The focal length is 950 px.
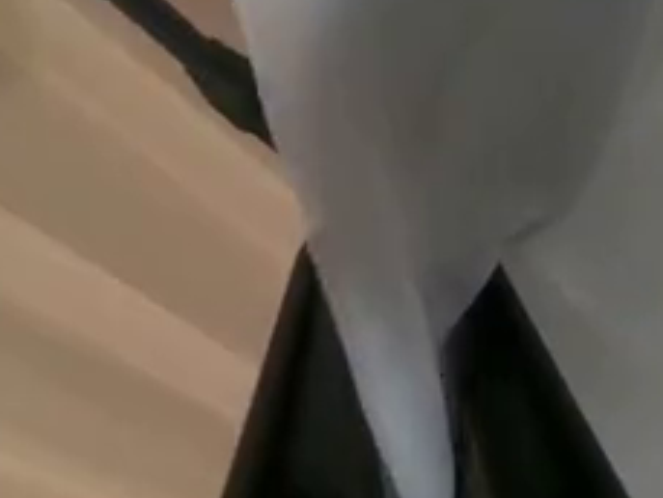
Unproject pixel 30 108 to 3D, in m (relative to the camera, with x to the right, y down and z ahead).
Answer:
(-0.235, -0.109, 0.736)

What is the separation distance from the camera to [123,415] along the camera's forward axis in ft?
3.193

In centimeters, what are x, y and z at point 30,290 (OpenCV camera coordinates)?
(-27.1, 3.8, 84.2)

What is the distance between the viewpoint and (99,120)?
0.768 metres

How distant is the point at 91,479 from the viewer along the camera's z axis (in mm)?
1010

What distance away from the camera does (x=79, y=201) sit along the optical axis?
798mm

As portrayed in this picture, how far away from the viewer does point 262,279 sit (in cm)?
93.5

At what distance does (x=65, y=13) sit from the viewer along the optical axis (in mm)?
695

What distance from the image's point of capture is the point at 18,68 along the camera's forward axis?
0.714 m

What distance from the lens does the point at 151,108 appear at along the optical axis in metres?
0.778

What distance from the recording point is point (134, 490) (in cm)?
104.9

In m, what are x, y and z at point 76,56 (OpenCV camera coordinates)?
(-0.196, -0.147, 0.727)
